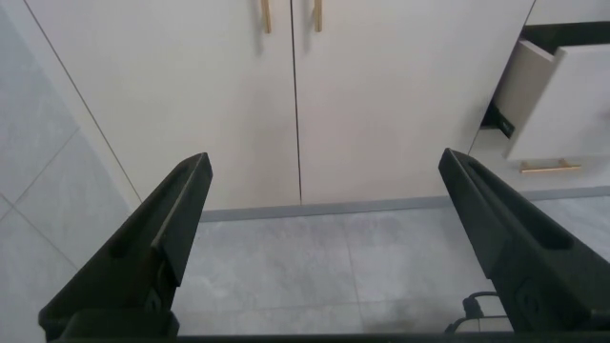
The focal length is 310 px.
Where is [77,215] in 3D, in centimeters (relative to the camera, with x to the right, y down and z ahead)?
(-43.5, 8.1, 59.5)

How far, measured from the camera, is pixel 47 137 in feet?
1.756

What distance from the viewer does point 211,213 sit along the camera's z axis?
36.24 inches

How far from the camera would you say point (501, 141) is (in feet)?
2.431

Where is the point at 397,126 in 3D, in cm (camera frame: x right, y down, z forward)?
(20.8, -10.6, 68.7)

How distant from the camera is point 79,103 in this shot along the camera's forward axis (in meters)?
0.584

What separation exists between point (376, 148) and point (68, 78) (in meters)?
0.625

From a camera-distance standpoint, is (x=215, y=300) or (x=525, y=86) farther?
(x=215, y=300)

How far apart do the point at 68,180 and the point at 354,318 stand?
0.679m

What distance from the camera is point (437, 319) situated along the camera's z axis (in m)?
0.747

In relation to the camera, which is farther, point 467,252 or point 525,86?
point 467,252

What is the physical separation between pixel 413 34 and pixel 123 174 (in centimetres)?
67.9

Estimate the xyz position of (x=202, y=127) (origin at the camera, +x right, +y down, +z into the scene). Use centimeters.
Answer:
(-21.1, -9.8, 64.9)

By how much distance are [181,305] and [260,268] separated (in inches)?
8.38

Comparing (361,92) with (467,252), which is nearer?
(361,92)

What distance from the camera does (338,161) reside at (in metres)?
0.749

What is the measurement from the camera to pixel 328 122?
66.9 cm

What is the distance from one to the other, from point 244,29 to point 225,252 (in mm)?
596

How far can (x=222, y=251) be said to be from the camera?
0.879 meters

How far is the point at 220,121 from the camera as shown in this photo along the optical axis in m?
0.644

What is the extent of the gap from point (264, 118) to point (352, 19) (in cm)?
25.1
